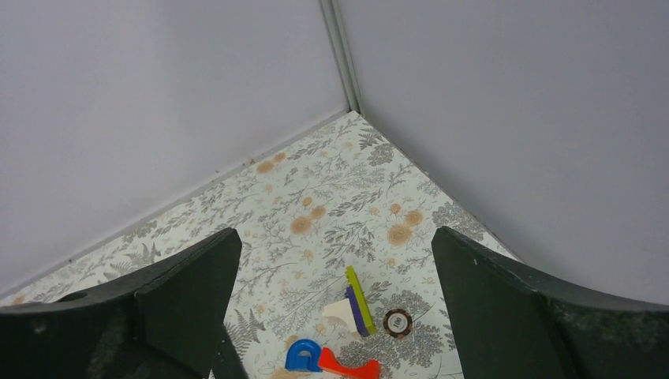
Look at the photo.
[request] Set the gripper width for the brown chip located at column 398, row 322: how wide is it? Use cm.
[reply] 4.0 centimetres
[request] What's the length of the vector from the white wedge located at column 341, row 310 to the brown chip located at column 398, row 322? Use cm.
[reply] 8.0 centimetres
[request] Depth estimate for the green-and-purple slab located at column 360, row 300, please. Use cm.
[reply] 47.3 centimetres
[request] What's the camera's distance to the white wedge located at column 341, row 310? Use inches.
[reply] 18.5 inches
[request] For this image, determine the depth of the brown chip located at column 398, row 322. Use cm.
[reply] 46.7 centimetres
